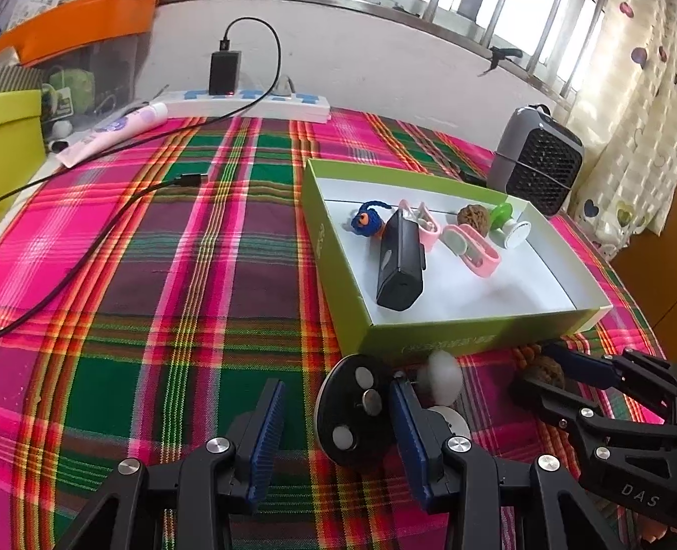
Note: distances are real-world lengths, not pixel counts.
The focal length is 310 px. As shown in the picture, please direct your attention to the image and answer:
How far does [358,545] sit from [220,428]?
0.072 metres

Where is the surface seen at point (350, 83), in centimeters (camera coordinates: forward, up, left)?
(50.8, 36.8, -2.3)

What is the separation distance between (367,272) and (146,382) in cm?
13.6

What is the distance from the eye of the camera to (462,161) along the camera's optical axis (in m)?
0.432

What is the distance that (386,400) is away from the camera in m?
0.109

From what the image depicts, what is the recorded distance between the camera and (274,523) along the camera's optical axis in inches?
3.29

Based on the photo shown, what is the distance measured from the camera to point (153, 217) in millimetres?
185

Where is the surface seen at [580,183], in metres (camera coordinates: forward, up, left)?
(0.612, 0.265, -0.641)

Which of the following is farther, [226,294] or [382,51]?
[382,51]

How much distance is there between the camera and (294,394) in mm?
124

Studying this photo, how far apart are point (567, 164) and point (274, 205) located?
334 millimetres

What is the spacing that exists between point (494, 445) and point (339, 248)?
12.4 cm

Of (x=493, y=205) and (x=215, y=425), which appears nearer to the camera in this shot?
(x=215, y=425)

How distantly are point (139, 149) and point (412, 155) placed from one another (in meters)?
0.327

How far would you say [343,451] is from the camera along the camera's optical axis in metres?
0.098

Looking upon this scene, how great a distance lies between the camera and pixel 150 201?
19.6 cm

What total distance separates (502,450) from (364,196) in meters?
0.199

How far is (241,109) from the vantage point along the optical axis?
0.342 meters

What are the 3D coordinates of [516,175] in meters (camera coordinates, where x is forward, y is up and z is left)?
(0.300, 0.119, -0.202)

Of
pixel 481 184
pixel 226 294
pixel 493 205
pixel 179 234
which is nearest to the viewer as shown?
pixel 226 294

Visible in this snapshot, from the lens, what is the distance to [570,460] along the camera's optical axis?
11.9 cm

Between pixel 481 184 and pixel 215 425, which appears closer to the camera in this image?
pixel 215 425

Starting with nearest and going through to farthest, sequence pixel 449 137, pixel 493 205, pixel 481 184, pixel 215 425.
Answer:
pixel 215 425, pixel 493 205, pixel 481 184, pixel 449 137
